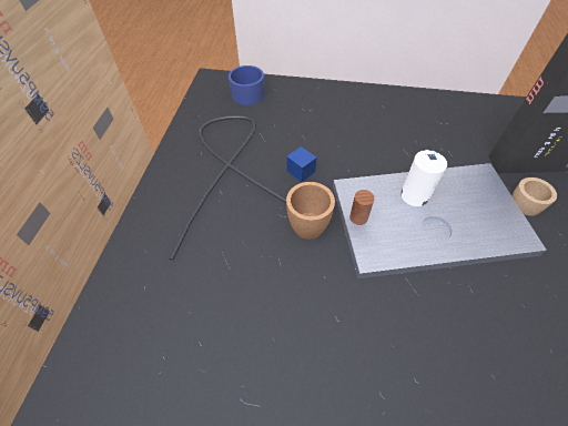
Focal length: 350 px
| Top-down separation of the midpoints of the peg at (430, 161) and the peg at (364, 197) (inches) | 3 inches |
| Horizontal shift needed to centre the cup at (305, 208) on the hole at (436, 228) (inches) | 5 inches |
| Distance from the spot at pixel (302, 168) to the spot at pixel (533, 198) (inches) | 10 inches |
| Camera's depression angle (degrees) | 54° |
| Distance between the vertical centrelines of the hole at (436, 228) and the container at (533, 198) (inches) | 5 inches |
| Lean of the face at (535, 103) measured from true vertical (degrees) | 0° |
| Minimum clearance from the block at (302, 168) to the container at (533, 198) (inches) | 9 inches |
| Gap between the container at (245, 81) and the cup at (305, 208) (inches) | 8 inches |
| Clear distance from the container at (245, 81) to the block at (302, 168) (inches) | 5 inches |
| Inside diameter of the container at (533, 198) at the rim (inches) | 1 inch |
